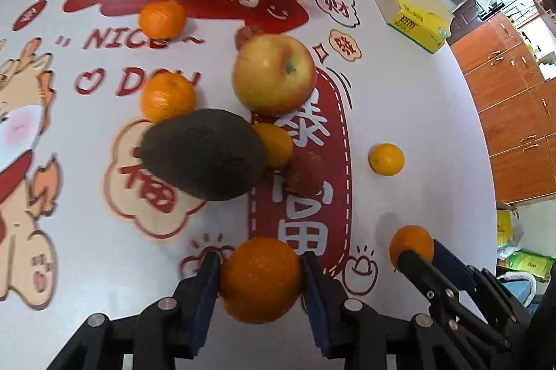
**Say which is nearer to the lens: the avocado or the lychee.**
avocado

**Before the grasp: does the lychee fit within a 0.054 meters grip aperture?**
yes

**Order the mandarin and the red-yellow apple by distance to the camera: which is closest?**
mandarin

